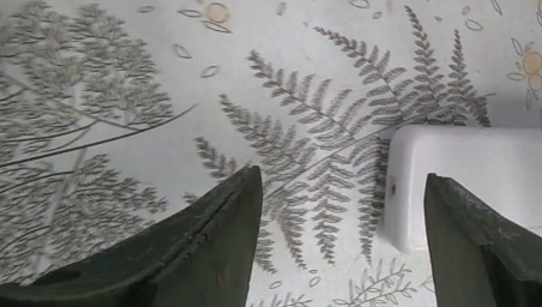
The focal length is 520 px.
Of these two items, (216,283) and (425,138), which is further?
(425,138)

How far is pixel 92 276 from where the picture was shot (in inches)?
3.13

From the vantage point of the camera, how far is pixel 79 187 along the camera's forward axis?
18.5cm

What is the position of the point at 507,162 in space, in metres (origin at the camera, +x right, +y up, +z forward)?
(0.106, -0.004, 0.218)

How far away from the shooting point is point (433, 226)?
0.136 metres

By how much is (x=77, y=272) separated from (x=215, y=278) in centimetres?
2.9

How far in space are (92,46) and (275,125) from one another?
69mm

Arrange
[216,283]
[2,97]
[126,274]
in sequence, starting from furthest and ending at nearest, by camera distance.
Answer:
[2,97] → [216,283] → [126,274]

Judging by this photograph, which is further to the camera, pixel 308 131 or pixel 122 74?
pixel 308 131

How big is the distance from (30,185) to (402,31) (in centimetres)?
15.0

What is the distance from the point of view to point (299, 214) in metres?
0.210

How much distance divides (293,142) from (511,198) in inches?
4.07

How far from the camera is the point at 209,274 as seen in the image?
0.100 m

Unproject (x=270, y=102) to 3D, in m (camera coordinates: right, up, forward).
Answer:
(0.001, 0.020, 0.201)

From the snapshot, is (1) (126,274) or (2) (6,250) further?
(2) (6,250)

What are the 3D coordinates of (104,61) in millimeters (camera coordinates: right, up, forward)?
(-55, 31, 182)

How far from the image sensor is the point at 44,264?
186 millimetres

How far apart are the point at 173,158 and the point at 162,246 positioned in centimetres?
10.1

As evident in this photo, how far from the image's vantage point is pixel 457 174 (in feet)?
0.690

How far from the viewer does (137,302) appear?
0.069 meters

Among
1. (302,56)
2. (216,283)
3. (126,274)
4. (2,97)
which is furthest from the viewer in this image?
(302,56)

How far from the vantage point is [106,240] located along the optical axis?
19.0 centimetres

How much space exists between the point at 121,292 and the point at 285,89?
0.141 meters
